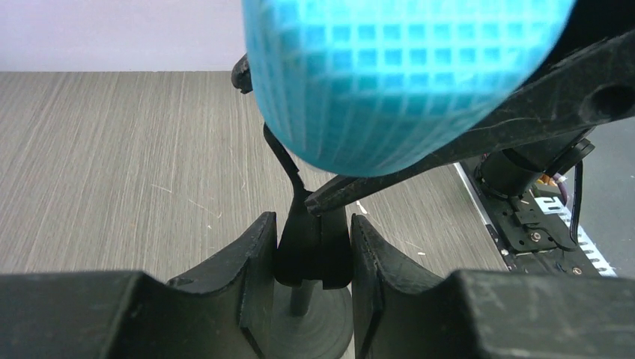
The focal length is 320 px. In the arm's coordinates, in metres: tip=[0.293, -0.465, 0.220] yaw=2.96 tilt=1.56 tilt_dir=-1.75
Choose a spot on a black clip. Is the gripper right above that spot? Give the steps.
Black clip: pixel (314, 250)
Spot straight below the gripper: (301, 330)
Error right in the picture ~ 0.001 m
Error up in the picture ~ -0.022 m, ignoring height (the point only appears above the landing spot because of the viewpoint)
Picture right, in the arm's axes = (cos(yaw), sin(yaw)) = (cos(2.96), sin(2.96)) = (-0.984, 0.181)
Picture up, in the arm's axes = (-sin(yaw), cos(yaw)) = (-0.181, -0.984)
Move = error right * picture right + error up * picture up = 0.001 * (-0.984, 0.181) + (-0.022) * (-0.181, -0.984) = (0.003, 0.022) m
New position = tip + move = (0.293, -0.465) + (0.003, 0.022) = (0.296, -0.443) m
Distance to move = sqrt(0.003**2 + 0.022**2) = 0.022 m
Lined up (within 0.02 m)? 0.022 >= 0.02, so no
